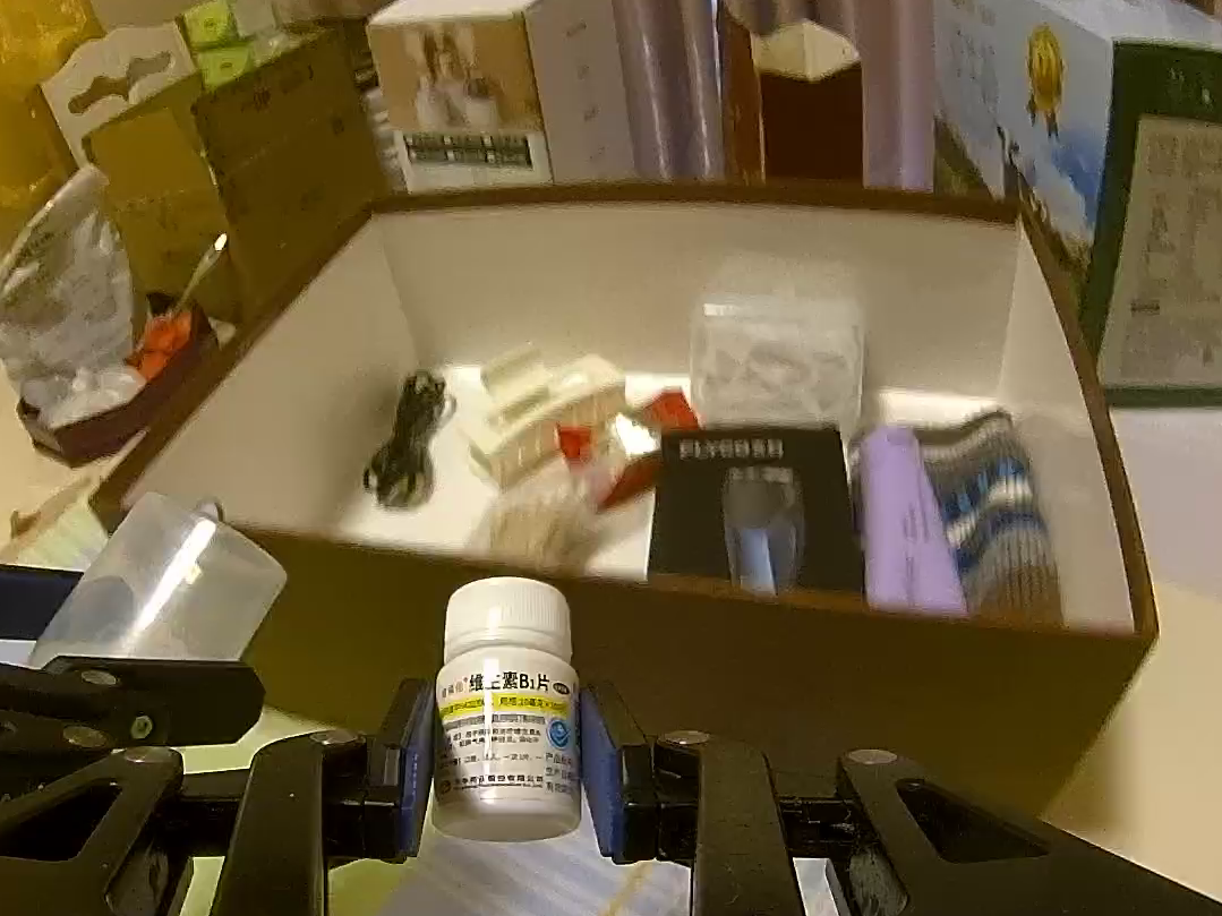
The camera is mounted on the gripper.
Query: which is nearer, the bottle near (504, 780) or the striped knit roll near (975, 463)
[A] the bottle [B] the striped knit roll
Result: A
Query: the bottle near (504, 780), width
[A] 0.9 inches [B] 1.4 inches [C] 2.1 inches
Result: A
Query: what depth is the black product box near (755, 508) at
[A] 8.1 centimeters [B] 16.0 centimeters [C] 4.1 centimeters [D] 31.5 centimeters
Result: D
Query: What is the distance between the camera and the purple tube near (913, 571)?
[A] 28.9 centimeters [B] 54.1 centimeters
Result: A
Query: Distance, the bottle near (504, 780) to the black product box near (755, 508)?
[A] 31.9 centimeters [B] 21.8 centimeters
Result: B
